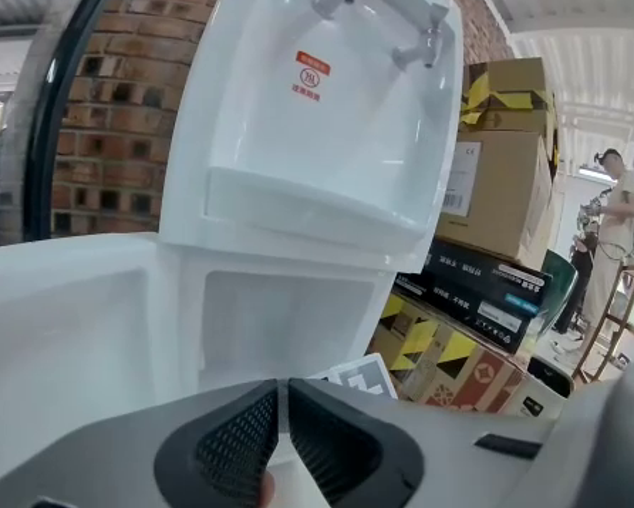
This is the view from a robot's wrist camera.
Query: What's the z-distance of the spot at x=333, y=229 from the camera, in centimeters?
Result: Around 17.2 centimeters.
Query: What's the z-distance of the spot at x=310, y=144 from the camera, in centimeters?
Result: Around 18.5 centimeters.
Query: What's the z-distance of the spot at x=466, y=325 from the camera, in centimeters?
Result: Around 38.9 centimeters.
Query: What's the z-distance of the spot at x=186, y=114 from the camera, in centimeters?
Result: Around 10.6 centimeters.
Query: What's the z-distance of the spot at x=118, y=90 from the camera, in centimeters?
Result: Around 26.2 centimeters.
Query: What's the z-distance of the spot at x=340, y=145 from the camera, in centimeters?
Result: Around 20.2 centimeters.
